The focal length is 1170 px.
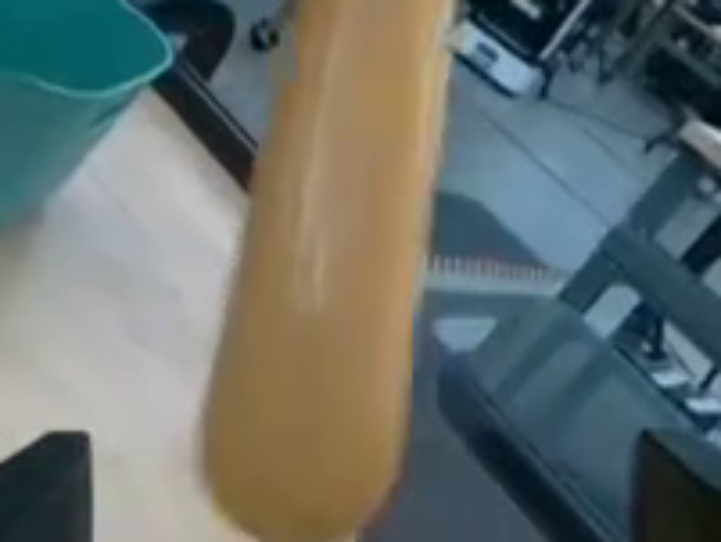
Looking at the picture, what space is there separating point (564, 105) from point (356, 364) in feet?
17.583

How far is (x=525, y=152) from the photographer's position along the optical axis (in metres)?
5.059

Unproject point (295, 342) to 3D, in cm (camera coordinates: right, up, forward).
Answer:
(-0.5, -0.5, 8.5)

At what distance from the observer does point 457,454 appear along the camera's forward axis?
1.353ft

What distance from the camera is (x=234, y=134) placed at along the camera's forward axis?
65.9 cm

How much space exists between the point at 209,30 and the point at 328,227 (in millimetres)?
682

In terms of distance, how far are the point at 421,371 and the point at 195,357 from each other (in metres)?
0.099

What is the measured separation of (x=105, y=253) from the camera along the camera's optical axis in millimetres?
490

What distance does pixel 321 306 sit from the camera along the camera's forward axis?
0.283 feet

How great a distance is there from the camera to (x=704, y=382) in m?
3.130

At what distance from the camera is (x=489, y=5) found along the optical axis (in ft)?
18.452

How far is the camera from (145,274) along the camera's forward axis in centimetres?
49.5

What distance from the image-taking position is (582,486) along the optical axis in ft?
1.727

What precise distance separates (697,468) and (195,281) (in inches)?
17.17

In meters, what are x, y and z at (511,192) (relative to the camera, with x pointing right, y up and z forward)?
(0.563, 0.303, 4.568)

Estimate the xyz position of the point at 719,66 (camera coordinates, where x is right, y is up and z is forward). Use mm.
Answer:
(1463, 845, 4974)
